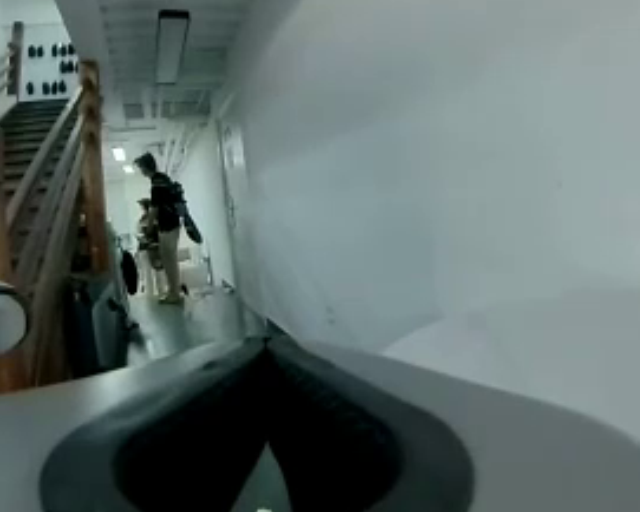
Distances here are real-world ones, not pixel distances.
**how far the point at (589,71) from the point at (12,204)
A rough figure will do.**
5 feet.

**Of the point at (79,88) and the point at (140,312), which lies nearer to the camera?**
The point at (79,88).

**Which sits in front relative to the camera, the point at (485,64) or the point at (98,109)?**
The point at (485,64).

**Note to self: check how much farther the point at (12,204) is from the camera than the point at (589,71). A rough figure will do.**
1 foot.

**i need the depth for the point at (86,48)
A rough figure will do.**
7 feet.

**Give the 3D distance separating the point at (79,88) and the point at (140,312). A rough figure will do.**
7 feet.

